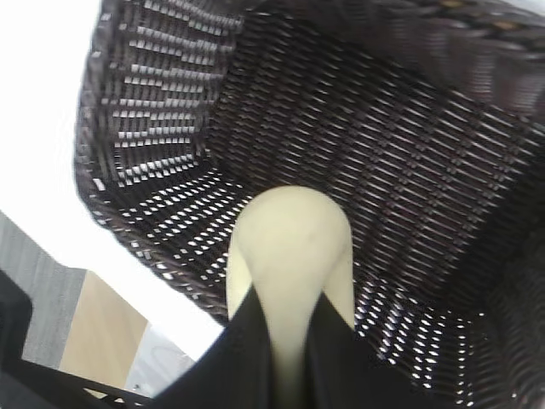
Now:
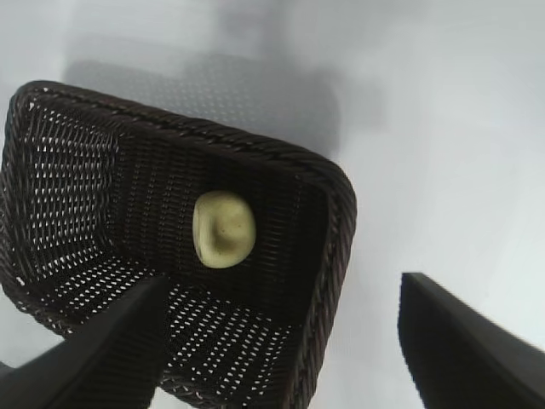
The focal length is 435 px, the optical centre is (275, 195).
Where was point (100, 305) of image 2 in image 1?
[198, 236]
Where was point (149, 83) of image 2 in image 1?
out of view
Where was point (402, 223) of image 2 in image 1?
out of view
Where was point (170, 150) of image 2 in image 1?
[318, 43]
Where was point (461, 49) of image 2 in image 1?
out of view
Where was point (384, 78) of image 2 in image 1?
out of view
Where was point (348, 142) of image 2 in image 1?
out of view
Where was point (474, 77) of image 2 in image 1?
out of view
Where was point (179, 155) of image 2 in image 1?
[329, 53]
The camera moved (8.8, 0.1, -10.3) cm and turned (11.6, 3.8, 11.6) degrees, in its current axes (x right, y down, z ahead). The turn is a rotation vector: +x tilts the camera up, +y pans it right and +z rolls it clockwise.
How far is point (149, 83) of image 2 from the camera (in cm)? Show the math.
In image 1: out of view, so can't triangulate
Estimated depth ~ 40.5 cm
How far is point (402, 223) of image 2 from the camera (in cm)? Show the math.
In image 1: out of view, so can't triangulate
Estimated depth ~ 33.0 cm
